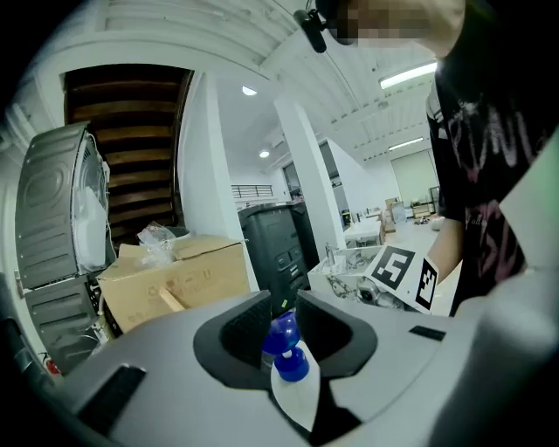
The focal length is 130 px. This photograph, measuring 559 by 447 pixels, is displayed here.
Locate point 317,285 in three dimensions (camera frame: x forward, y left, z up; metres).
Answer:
(0.741, -0.218, -0.360)

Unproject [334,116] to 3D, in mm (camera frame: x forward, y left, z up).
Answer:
(2009, -1031, 2104)

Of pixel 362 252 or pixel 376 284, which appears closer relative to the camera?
pixel 376 284

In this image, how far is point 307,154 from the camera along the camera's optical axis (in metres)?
1.167

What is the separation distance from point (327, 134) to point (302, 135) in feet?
6.689

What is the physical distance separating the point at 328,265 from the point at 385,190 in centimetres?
543.9

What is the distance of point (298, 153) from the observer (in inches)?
48.61

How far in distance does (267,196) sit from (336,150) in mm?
4009

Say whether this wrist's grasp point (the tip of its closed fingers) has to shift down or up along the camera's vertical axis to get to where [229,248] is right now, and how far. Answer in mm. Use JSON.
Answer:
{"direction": "down", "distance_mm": 31}

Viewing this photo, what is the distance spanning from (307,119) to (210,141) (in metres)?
1.121

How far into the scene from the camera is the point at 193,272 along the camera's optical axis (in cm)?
36.5

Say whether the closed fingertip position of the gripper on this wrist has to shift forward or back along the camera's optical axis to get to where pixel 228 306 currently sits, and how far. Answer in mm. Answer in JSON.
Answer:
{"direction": "back", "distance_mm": 34}

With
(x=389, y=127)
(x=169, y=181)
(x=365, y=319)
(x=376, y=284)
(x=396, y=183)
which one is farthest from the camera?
(x=396, y=183)

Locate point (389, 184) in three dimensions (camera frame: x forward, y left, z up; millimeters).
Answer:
(4263, -4277, 1626)

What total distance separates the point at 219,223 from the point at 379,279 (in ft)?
2.631

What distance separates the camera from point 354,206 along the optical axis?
5.088 metres

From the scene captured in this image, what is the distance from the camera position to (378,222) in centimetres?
173.7

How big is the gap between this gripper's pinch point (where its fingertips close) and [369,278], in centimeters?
13.8

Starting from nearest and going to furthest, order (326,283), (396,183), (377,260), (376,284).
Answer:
(376,284), (377,260), (326,283), (396,183)

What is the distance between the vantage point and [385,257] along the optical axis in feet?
0.543

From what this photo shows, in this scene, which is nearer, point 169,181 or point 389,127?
point 169,181

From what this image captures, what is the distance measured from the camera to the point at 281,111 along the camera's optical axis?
4.066 ft

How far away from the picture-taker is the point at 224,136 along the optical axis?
388.8 centimetres

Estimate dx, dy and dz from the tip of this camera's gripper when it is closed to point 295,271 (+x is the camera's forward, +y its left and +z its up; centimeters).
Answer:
(101.9, -11.9, -36.0)

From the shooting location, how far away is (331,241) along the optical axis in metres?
1.177

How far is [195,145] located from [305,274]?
1.580 meters
